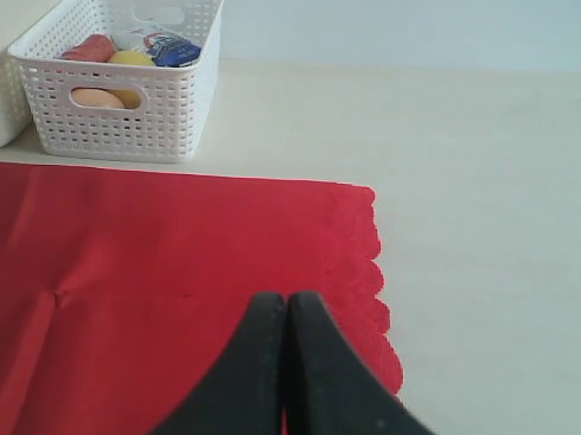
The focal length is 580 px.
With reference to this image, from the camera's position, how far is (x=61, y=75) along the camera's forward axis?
16.89 inches

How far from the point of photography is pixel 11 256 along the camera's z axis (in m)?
0.372

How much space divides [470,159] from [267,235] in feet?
0.718

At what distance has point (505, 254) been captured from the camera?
1.379 feet

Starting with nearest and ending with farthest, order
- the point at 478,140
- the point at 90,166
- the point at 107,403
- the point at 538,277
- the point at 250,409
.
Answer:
the point at 250,409 < the point at 107,403 < the point at 538,277 < the point at 90,166 < the point at 478,140

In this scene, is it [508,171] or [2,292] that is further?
[508,171]

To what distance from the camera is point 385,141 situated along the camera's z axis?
53.4 cm

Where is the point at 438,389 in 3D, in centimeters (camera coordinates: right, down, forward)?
(7.9, 9.2, 32.6)

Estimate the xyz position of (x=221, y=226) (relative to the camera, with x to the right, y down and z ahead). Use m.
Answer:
(-0.048, 0.007, 0.408)

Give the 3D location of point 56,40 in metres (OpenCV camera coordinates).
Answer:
(-0.207, -0.156, 0.507)

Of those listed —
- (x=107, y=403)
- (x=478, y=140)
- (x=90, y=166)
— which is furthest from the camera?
(x=478, y=140)

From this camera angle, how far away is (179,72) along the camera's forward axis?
0.426 metres

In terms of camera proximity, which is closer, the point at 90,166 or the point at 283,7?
the point at 90,166

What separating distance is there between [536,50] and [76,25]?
50.1 cm

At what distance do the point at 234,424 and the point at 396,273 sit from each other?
332 mm

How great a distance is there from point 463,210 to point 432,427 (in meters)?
0.196

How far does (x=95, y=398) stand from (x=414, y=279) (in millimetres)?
207

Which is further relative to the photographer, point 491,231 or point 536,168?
point 536,168

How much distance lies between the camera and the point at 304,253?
1.290ft

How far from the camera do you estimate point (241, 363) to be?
0.293 feet

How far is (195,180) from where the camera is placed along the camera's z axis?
446mm

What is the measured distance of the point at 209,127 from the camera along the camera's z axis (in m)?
0.535

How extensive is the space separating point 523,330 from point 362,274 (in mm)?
101
